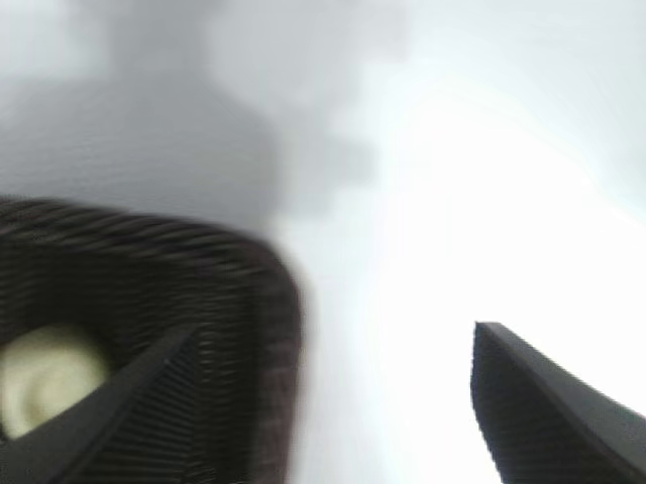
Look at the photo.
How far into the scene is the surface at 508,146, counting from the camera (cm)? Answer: 29.1 cm.
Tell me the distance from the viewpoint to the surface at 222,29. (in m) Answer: 0.307 m.
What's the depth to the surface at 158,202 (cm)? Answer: 31.6 cm.
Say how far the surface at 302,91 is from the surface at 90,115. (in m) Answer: 0.132 m.
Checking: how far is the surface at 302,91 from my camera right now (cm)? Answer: 30.2 cm.
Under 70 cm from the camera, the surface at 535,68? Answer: Yes.
